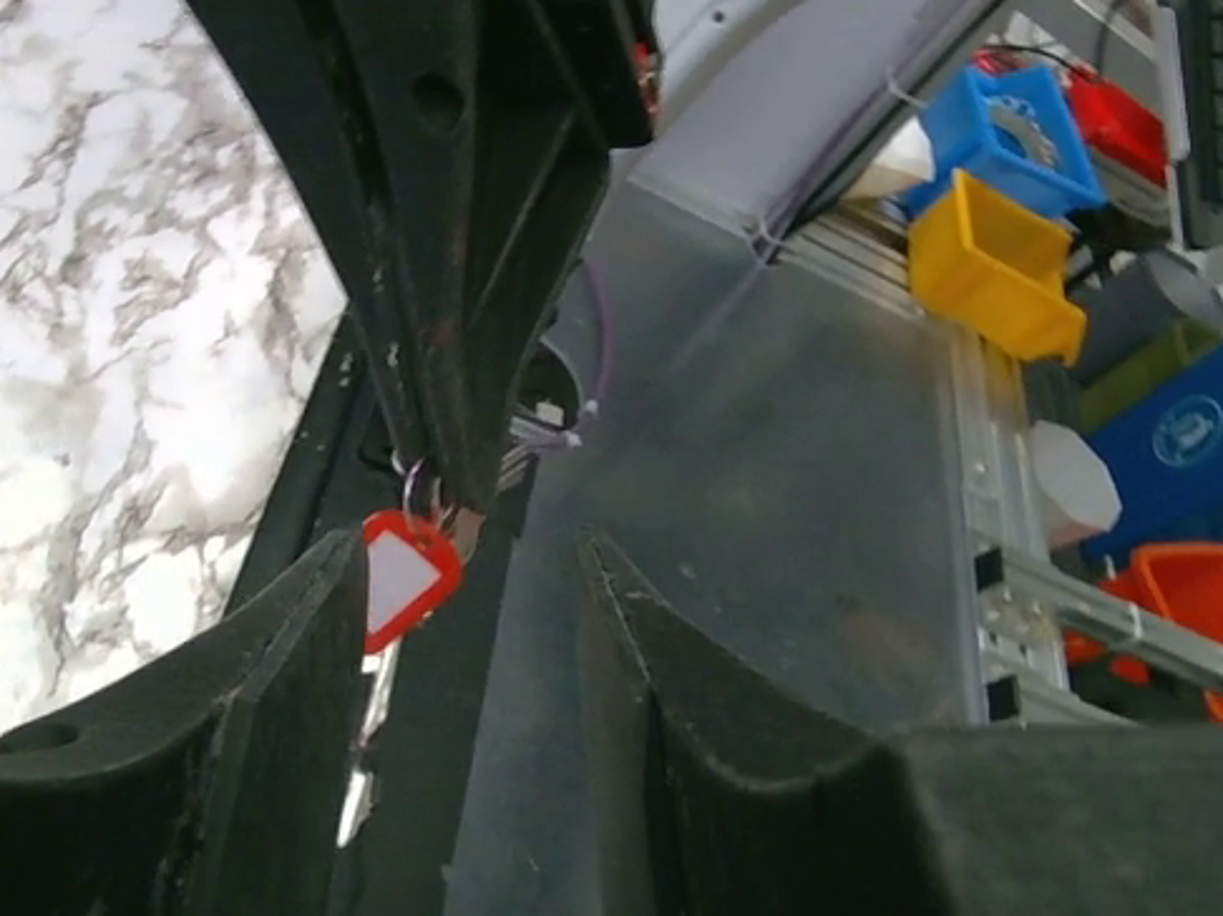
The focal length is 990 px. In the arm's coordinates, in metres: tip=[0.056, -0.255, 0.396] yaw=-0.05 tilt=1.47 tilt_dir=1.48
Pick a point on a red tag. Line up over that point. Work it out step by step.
Red tag: at (413, 564)
Spot straight below the gripper: (158, 908)
Error right in the picture ≈ 0.004 m
Error up in the picture ≈ 0.017 m
Picture right, in the arm's axes = (cos(yaw), sin(yaw)) = (cos(-0.05), sin(-0.05)) = (0.999, -0.050)
Picture up, in the arm's axes = (-sin(yaw), cos(yaw)) = (0.050, 0.999)
Move = error right × picture right + error up × picture up = 0.004 × (0.999, -0.050) + 0.017 × (0.050, 0.999) = (0.005, 0.017) m
Target = tip + move = (0.056, -0.255) + (0.005, 0.017) = (0.061, -0.238) m
Length of the move = √(0.005² + 0.017²) = 0.018 m
Lined up before the move (within 0.02 m)? 0.018 < 0.02, so yes
